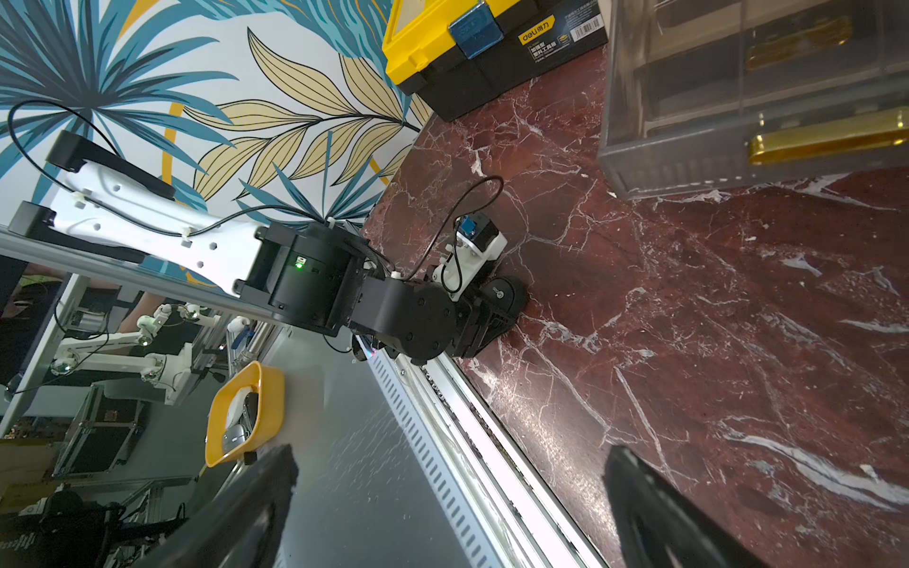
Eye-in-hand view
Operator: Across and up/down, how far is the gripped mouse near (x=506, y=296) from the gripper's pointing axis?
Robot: 7.6 cm to the right, then 11.5 cm down
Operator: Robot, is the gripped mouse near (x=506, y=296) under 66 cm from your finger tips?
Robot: yes
